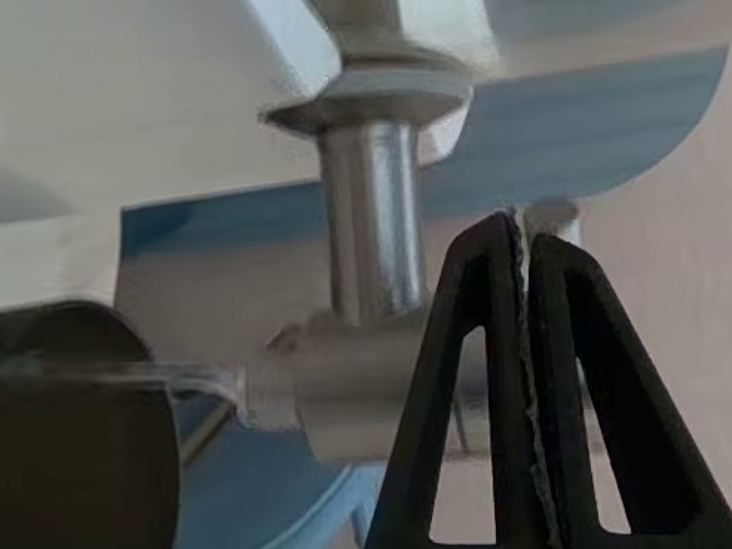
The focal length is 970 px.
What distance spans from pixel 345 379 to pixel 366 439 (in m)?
0.01

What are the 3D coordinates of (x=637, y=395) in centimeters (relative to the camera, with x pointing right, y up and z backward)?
(2.9, -1.3, -10.2)

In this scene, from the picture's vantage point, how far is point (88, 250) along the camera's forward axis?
1.733ft

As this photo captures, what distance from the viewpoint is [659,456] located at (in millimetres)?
95

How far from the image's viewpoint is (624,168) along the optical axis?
41.07 inches

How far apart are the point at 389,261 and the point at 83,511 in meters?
0.11

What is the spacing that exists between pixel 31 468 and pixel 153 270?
1.20 m

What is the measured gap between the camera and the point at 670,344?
41.88 inches

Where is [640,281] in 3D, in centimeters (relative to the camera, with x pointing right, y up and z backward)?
(30.7, -0.8, -106.2)

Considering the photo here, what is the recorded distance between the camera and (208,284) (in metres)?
1.38

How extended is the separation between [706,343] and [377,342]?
969mm

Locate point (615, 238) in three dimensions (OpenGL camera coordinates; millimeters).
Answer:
(279, 40, -1063)

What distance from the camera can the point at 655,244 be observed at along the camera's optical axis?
3.441 ft

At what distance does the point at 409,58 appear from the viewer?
0.15 metres

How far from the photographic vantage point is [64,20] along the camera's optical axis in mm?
126

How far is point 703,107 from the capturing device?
3.275 ft

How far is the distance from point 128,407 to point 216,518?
0.60 meters
